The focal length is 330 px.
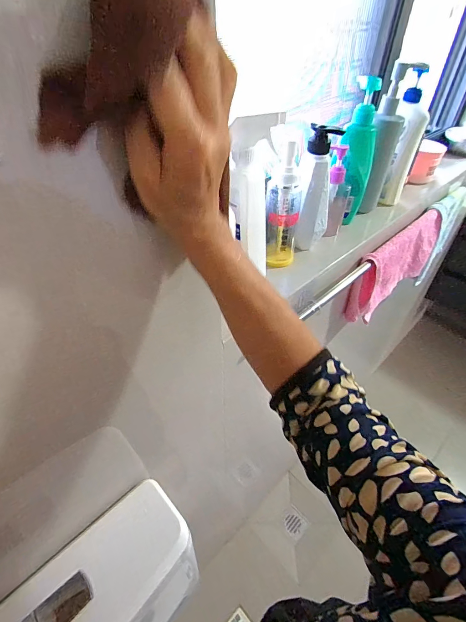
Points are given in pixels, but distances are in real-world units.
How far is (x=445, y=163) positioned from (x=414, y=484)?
3.682ft

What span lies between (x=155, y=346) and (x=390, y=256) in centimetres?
95.8

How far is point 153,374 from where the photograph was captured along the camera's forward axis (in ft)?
4.441

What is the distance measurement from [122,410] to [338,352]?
1.156 metres

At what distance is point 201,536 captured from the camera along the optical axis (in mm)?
1266

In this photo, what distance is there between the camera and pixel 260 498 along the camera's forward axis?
4.068 ft

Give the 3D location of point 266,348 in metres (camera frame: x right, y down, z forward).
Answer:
(0.031, 0.033, 0.298)

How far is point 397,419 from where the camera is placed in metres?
1.809

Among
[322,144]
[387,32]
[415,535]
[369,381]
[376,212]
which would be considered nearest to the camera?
[415,535]

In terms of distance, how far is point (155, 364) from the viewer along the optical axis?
135.0 cm

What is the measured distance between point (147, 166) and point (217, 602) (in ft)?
4.877

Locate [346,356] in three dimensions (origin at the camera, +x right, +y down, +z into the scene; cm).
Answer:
(63.4, 24.9, 182.4)

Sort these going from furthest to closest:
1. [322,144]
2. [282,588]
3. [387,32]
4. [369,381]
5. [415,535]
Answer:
[369,381] > [282,588] > [387,32] > [322,144] > [415,535]

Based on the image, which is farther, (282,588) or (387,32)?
(282,588)

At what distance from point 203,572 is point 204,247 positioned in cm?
139.7

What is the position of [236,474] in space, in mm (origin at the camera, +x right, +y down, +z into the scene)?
(13, 626, 1282)

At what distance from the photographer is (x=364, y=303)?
72.3 centimetres

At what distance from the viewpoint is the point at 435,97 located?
3.301 ft

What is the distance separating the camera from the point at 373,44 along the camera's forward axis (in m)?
0.606

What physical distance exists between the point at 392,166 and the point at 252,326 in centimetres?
59.7

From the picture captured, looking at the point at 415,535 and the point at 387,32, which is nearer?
the point at 415,535

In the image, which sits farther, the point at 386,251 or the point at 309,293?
the point at 386,251

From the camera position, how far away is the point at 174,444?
4.376 feet
